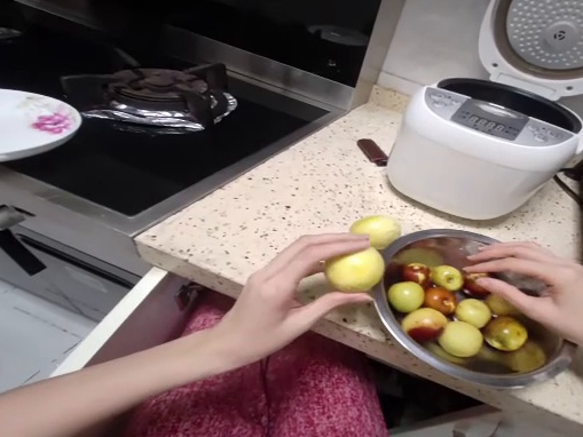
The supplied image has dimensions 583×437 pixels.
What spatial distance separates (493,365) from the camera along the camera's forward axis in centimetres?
30.1

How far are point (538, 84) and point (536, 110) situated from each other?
8.8 centimetres

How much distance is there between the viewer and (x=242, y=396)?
0.505 m

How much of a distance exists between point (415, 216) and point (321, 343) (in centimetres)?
27.0

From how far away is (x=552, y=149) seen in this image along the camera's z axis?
330 mm

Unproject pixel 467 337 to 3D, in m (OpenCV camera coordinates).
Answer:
(0.157, 0.143, 0.297)

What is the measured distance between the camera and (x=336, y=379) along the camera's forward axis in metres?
0.469

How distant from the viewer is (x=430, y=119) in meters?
0.369

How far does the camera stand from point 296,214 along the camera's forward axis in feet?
1.478

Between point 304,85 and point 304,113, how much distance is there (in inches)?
5.12

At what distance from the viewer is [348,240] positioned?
0.276 m

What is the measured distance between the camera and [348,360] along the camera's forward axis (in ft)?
1.621

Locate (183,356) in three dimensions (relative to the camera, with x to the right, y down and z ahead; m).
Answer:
(-0.075, 0.134, 0.289)

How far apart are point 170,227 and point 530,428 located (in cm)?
52.7

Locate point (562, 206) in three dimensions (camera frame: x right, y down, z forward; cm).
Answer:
(45.7, -2.8, 52.5)

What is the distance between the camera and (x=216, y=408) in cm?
45.3
